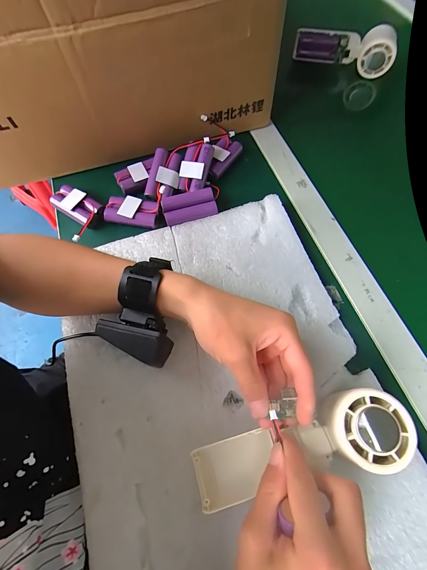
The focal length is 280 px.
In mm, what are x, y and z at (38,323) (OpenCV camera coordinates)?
(-664, 145, 1057)

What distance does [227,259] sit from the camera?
0.324m

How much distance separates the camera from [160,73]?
0.316 m

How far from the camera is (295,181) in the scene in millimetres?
388

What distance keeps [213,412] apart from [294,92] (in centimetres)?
61.7

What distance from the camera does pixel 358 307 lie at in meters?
0.313

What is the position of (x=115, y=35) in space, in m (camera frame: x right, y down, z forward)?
(-0.094, -0.236, 0.264)

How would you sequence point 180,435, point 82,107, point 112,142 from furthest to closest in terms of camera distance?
point 112,142 → point 82,107 → point 180,435

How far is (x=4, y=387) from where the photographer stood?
0.263m

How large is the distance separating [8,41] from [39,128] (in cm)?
8.4

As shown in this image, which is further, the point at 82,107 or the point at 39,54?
the point at 82,107

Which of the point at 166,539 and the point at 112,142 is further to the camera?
the point at 112,142

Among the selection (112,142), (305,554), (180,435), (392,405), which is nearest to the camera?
(305,554)

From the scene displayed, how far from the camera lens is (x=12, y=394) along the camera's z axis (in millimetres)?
268

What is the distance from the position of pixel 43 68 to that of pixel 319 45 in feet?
1.512

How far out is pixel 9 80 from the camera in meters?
0.268

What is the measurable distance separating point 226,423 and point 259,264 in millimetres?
168

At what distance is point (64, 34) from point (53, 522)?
440mm

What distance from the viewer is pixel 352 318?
30.6cm

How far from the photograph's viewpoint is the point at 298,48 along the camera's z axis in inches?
19.67

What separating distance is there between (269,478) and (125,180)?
35.7 centimetres

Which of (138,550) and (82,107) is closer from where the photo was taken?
(138,550)

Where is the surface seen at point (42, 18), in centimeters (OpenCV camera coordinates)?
(-14.5, -22.6, 23.5)
